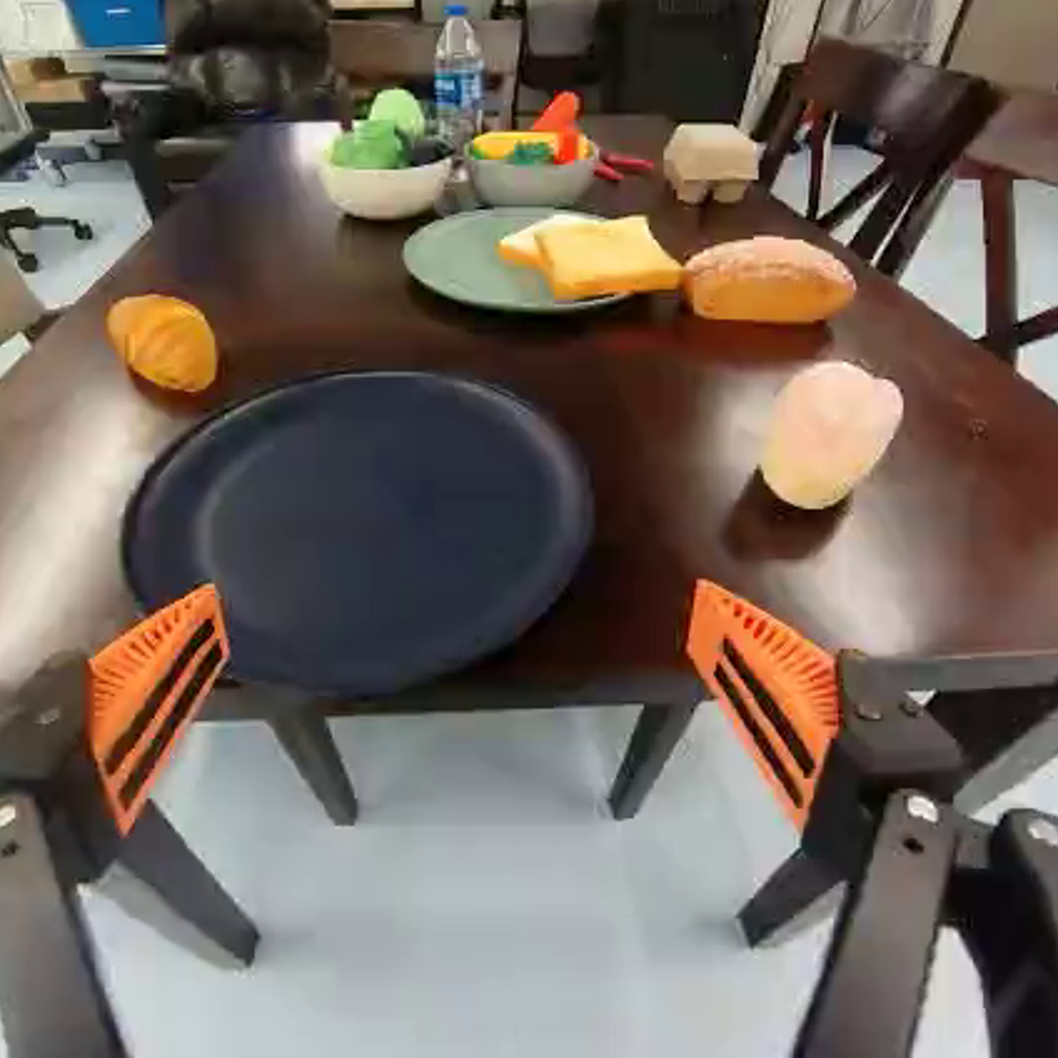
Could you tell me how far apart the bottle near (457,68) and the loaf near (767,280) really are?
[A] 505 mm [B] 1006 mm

[A]

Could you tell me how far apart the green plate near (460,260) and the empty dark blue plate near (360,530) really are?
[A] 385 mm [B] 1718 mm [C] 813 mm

[A]

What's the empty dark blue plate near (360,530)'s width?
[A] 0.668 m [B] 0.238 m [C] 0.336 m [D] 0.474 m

[B]

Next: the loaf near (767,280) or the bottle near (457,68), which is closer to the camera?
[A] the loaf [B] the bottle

[A]

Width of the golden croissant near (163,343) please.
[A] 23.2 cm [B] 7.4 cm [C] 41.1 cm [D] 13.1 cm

[B]

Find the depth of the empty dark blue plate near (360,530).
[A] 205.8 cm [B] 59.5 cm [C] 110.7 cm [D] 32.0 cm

[D]

